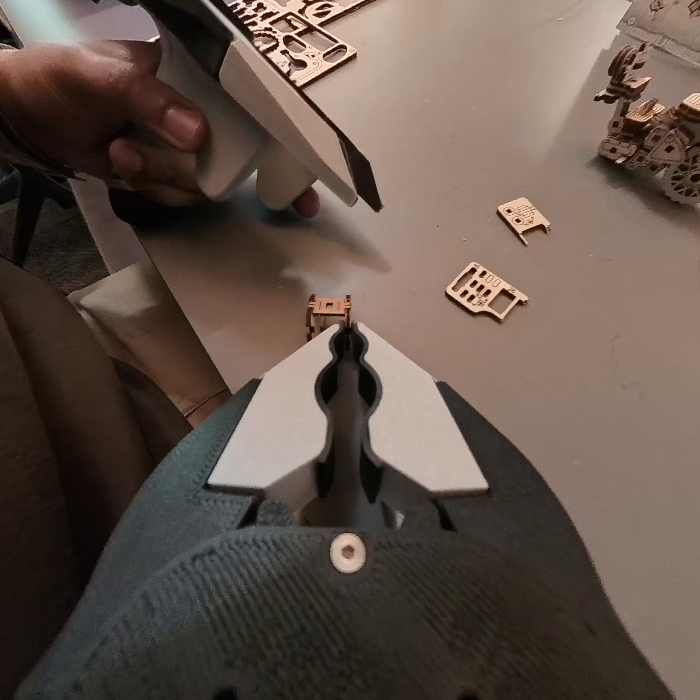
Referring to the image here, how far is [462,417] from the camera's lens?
82 millimetres

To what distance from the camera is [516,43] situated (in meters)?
0.266

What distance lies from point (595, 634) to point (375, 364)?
0.075m

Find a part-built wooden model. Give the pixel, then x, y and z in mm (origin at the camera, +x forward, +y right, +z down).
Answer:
(662, 140), at (174, 186, -124)

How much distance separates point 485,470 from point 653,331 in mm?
164

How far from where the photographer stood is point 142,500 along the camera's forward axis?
61 mm

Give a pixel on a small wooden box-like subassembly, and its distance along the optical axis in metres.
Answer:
[329, 312], 0.145 metres

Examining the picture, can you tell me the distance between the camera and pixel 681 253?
0.176 meters

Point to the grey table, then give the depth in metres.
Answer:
(554,408), 0.144 metres

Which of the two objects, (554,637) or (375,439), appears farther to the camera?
(375,439)

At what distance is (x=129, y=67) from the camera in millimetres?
122

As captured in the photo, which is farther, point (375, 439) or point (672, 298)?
point (672, 298)

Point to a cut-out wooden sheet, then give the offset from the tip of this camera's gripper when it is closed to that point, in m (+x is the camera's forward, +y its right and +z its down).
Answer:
(303, 49), offset (0.119, -0.043, -0.263)

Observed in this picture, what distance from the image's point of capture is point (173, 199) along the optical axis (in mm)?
176

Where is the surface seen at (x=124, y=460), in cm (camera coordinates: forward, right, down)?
(12.9, -9.9, 4.9)

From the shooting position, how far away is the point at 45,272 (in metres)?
1.047

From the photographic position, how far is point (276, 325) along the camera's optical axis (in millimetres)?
164

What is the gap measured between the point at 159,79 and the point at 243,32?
5.5 centimetres

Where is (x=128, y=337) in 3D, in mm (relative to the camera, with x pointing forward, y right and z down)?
(240, -182, -10)

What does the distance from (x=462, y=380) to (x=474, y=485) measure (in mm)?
92

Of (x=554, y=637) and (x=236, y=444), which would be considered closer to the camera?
(x=554, y=637)
